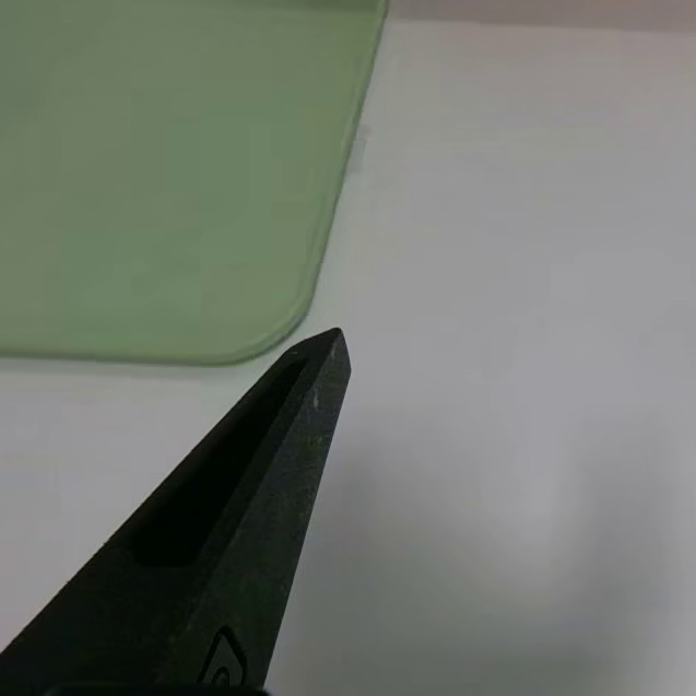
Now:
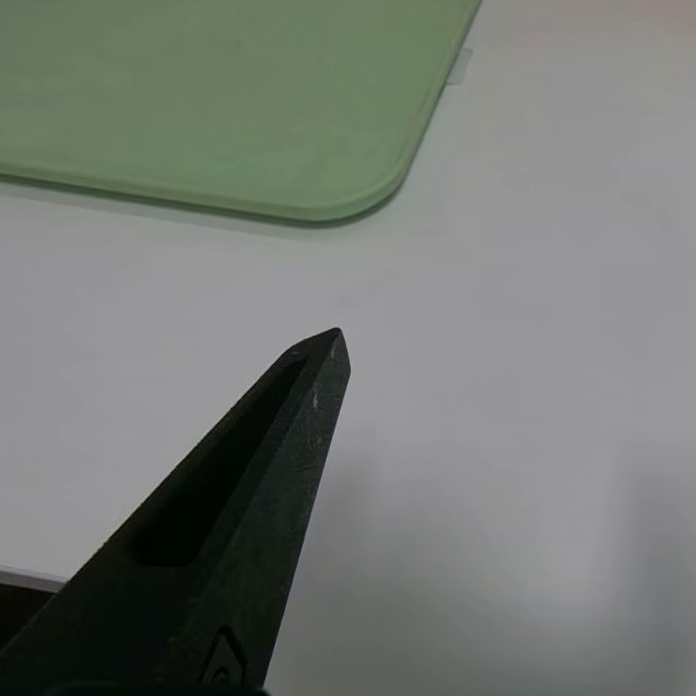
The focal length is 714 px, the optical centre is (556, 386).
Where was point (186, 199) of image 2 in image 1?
[89, 352]
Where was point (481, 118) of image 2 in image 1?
[385, 210]
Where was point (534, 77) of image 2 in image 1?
[436, 150]
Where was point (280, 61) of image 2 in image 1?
[168, 166]
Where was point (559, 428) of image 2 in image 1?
[490, 569]
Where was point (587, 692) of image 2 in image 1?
out of view
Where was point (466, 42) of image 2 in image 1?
[361, 115]
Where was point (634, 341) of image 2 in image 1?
[556, 459]
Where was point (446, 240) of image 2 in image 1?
[361, 366]
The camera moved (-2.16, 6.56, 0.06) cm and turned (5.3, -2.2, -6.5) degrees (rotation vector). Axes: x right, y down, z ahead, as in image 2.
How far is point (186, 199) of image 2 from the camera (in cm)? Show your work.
Match in image 1: (89, 352)
Lens distortion: small
With the camera's turn undone = (89, 352) rotated by (-5.3, 2.2, 6.5) degrees = (132, 368)
Shift in y = 368 - 199 = 169 px
Pixels from centre = 368 - 386 = -18 px
Depth = (focal length × move down - pixels from centre × move ahead) / shift = (714 × 6.56 - (-18) × 0.06) / 169 = (4683.84 - (-1.08)) / 169 = 4684.92 / 169 = 27.7 cm
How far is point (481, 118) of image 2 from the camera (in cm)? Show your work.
Match in image 1: (385, 210)
Lens distortion: small
With the camera's turn undone = (385, 210) rotated by (-5.3, 2.2, 6.5) degrees = (433, 264)
Shift in y = 264 - 118 = 146 px
Pixels from centre = 264 - 386 = -122 px
Depth = (focal length × move down - pixels from centre × move ahead) / shift = (714 × 6.56 - (-122) × 0.06) / 146 = (4683.84 - (-7.32)) / 146 = 4691.16 / 146 = 32.1 cm
